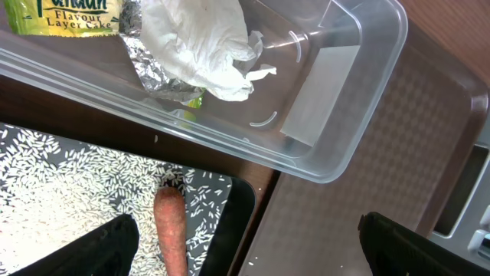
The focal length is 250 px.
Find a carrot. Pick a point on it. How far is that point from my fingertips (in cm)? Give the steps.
Where the fingertips would meet: pixel (244, 226), depth ≈ 9.5 cm
Carrot: pixel (169, 205), depth ≈ 21.1 cm
Ahead = object depth − fingertip depth = 21.1 − 9.5 = 11.6 cm
Right of the fingertips ≈ -6.5 cm
Down from the fingertips ≈ 2.3 cm
Total distance = √(ahead² + right² + down²) = √(11.6² + (-6.5)² + 2.3²) = 13.5 cm
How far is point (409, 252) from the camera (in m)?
0.07
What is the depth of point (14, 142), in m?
0.18
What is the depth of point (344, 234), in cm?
33.5
